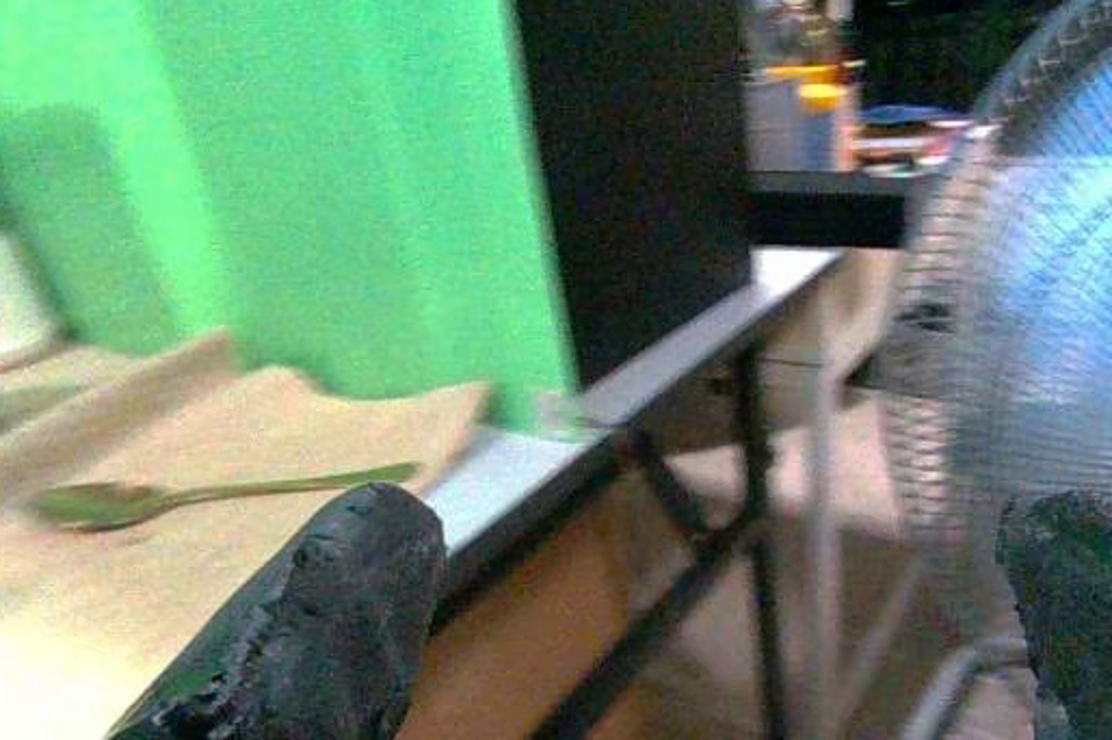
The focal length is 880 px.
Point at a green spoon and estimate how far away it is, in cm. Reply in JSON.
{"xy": [184, 492], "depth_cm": 41.8}
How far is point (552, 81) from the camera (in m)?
0.39
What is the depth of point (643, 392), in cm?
47.7
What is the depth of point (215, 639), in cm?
6.7
